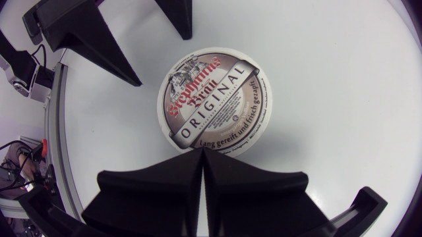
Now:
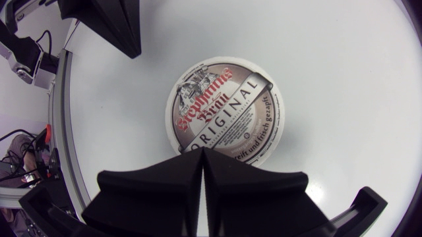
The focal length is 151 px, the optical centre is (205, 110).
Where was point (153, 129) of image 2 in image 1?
[139, 154]
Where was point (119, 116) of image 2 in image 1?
[109, 136]
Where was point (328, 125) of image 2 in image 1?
[313, 162]
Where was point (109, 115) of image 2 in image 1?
[100, 134]
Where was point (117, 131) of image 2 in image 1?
[107, 150]
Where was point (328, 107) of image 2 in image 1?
[316, 144]
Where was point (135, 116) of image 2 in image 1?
[123, 139]
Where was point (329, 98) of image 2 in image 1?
[318, 134]
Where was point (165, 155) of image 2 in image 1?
hidden
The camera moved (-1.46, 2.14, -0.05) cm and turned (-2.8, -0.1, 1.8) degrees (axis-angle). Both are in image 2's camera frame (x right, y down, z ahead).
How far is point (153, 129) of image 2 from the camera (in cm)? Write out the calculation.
Match in image 1: (139, 154)
Lens distortion: too large to triangulate
Estimated depth ~ 13.9 cm
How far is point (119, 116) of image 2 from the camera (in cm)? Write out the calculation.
Match in image 1: (109, 136)
Lens distortion: too large to triangulate
Estimated depth ~ 15.7 cm
